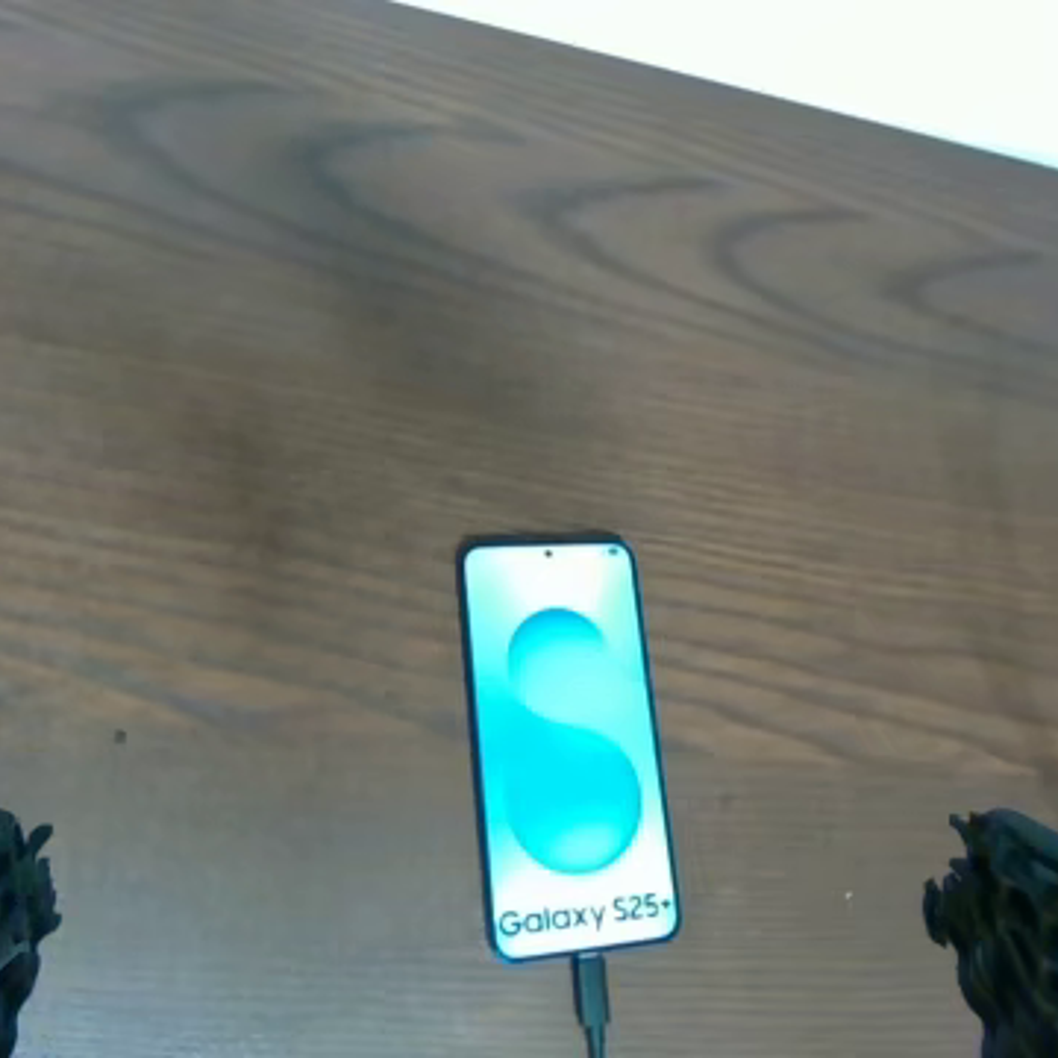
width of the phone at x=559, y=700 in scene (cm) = 7.4
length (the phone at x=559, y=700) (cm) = 15.7
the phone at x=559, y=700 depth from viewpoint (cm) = 37.4
